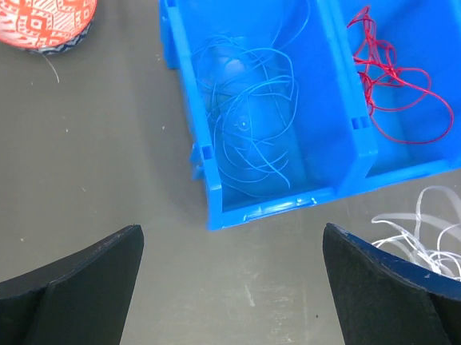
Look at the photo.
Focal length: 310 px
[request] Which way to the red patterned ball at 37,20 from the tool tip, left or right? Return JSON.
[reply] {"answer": "left"}
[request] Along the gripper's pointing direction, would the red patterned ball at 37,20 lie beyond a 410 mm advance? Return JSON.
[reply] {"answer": false}
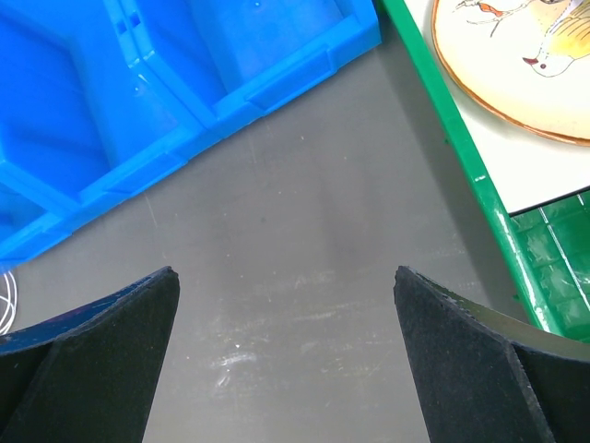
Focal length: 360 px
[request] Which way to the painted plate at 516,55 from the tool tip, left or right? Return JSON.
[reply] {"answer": "right"}
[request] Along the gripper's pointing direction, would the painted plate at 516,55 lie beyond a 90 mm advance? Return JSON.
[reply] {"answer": true}
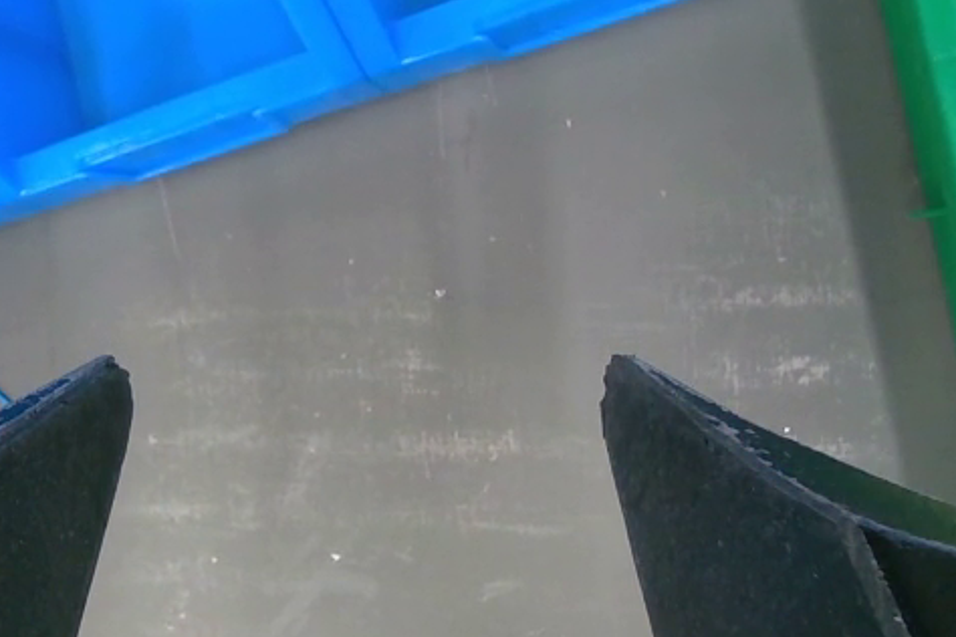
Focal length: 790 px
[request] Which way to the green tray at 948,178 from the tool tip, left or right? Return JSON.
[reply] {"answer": "right"}
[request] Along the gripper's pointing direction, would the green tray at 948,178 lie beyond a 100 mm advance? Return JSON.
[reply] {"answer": false}
